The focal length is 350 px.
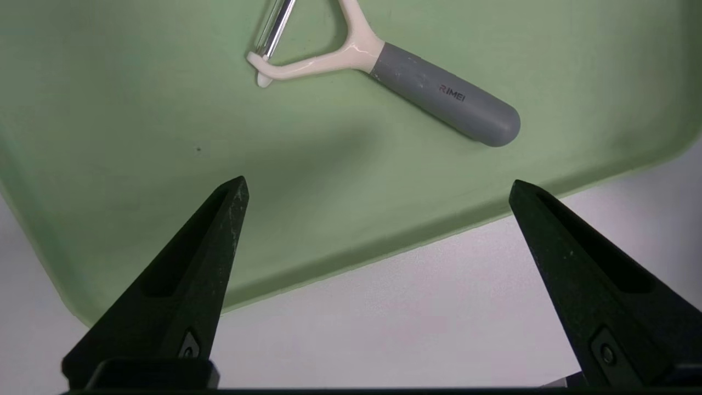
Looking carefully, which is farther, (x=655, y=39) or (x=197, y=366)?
(x=655, y=39)

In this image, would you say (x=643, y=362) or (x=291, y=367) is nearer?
(x=643, y=362)

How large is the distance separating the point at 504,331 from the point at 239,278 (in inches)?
6.95

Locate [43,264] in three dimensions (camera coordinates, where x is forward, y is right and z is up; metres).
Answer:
(0.180, -0.158, -0.033)

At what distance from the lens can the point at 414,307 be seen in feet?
0.733

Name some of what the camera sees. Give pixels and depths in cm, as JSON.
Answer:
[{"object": "peeler", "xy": [395, 71], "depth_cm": 17.3}]

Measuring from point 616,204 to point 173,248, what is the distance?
26.0 centimetres

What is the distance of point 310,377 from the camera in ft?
0.733

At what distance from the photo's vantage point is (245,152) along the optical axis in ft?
0.616

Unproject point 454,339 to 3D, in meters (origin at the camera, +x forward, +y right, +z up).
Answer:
(0.233, 0.069, -0.092)

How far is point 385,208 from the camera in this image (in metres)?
0.205

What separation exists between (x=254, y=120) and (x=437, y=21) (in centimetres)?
11.1

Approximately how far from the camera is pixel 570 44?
0.200m

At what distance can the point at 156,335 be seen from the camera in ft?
0.214

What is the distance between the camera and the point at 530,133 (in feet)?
0.682

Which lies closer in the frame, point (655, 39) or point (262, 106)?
point (262, 106)

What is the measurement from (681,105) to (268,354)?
0.981 feet

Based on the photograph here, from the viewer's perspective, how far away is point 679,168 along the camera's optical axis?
0.230 meters
